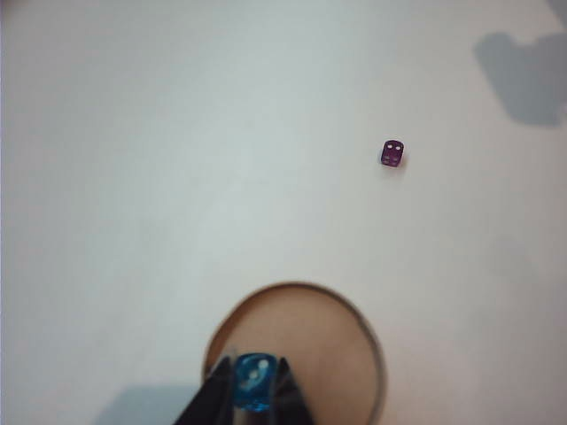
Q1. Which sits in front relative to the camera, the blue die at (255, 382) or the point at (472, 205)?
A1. blue die at (255, 382)

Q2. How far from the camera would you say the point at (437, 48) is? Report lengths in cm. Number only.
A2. 30

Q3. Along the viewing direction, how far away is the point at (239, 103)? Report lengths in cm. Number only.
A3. 29

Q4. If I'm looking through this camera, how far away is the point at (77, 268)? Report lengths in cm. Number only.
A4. 23

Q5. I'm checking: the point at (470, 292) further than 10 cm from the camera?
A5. yes

